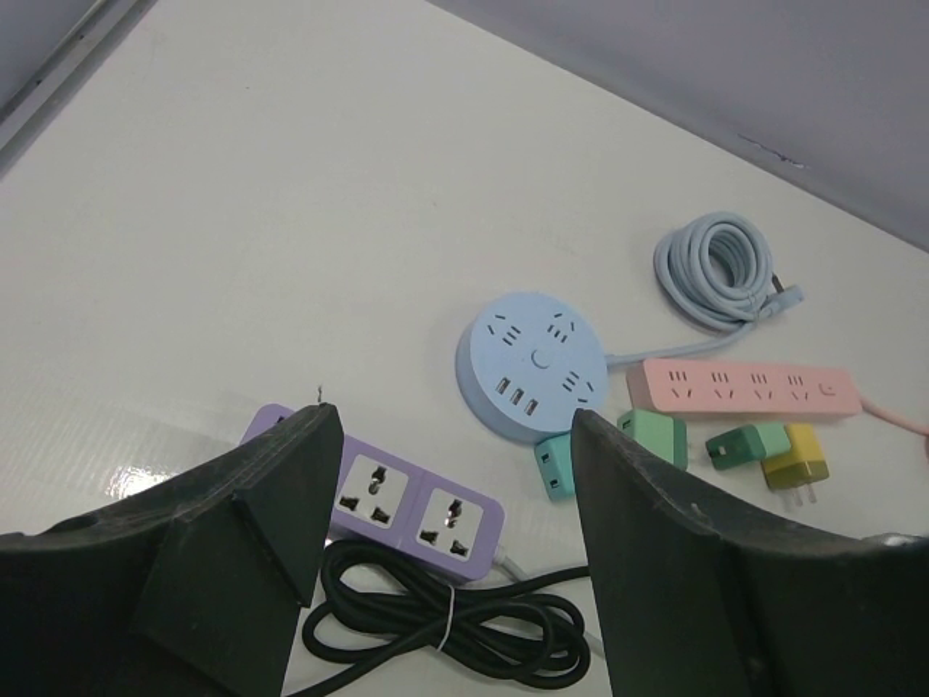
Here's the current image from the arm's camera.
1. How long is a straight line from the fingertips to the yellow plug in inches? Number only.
15
